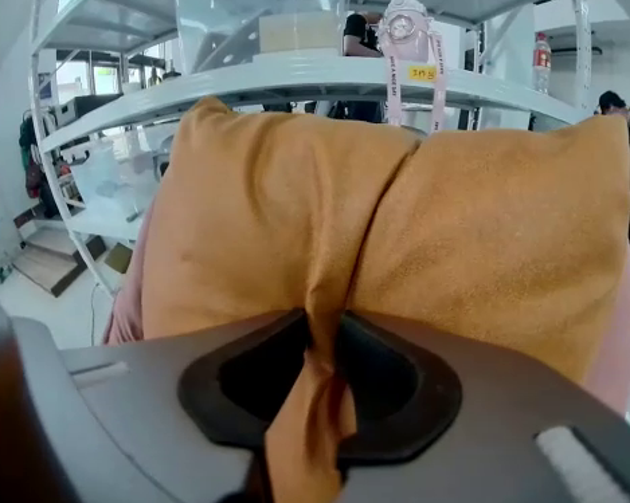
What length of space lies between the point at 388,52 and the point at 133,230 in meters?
0.902

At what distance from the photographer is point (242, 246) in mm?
125

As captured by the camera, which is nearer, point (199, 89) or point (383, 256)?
point (383, 256)

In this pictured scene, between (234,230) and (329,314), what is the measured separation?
77 millimetres

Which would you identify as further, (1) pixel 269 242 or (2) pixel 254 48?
(2) pixel 254 48

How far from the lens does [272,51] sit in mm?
283

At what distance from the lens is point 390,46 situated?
0.835ft

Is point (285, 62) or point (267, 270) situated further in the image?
point (285, 62)

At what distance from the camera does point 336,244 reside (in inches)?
4.43

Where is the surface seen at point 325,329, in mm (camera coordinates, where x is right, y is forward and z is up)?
(6, 115, -44)

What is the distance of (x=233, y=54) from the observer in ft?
0.945

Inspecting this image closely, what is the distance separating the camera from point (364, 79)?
0.285 meters

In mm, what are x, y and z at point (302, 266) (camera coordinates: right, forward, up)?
(-7, 120, -9)

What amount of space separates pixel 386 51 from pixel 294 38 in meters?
0.186

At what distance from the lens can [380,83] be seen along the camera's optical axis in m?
0.288

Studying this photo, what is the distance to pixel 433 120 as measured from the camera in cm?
31.5

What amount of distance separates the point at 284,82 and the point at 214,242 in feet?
1.159
